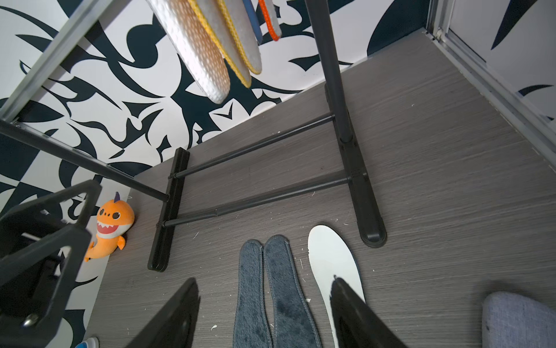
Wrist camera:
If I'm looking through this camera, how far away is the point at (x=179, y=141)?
748mm.
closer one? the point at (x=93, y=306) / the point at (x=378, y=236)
The point at (x=378, y=236).
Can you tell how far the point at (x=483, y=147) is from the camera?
313mm.
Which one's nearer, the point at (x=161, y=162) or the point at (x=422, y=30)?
The point at (x=422, y=30).
